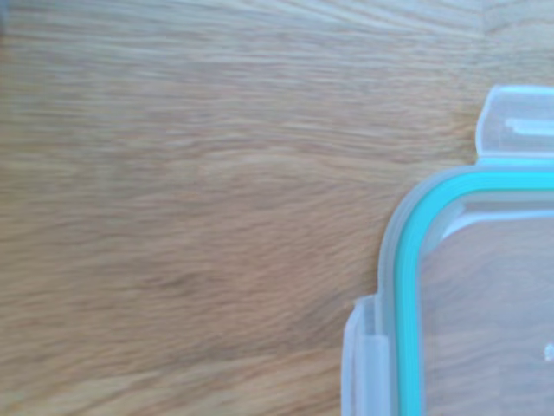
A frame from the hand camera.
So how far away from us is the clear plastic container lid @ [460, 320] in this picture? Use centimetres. 17.8
